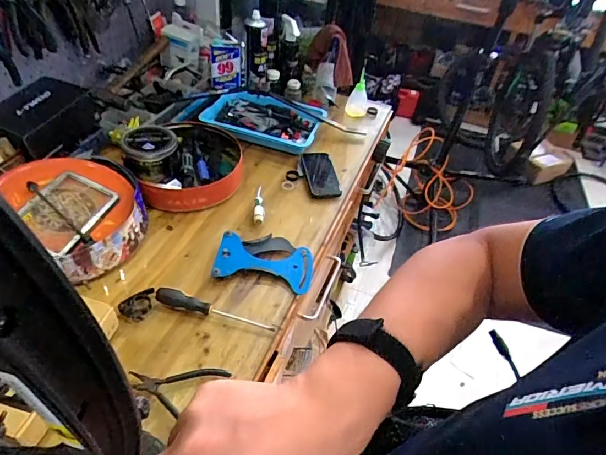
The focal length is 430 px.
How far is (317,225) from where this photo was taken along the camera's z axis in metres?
1.037

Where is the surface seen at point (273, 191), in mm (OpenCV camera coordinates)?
(-75, -90, 1078)

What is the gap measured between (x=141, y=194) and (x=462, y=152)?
7.136 ft

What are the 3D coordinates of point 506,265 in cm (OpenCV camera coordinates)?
(17.2, 3.2, 36.5)

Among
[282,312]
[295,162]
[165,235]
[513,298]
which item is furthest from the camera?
[295,162]

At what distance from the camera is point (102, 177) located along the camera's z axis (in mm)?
916

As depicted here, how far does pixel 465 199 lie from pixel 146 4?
80.14 inches

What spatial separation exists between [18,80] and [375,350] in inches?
40.43

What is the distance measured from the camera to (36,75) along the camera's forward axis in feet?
3.233

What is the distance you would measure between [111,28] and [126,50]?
6.7 cm

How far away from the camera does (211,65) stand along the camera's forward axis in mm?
1277

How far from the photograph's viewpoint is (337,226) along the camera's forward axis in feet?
3.511

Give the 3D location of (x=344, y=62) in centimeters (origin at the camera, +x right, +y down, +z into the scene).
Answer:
(14.1, -56.3, 146.9)

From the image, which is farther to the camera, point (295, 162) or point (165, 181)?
point (295, 162)

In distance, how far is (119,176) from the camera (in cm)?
93.2

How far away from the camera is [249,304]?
32.17 inches

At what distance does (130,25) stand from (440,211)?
5.554 feet

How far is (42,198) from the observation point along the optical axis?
0.829 meters

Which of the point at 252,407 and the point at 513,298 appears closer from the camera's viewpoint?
the point at 252,407

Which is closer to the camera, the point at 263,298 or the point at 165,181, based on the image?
the point at 263,298

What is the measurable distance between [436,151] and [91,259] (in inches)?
77.73

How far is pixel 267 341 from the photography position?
77.0cm

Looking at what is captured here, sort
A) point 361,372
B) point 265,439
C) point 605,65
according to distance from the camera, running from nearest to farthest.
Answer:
1. point 265,439
2. point 361,372
3. point 605,65
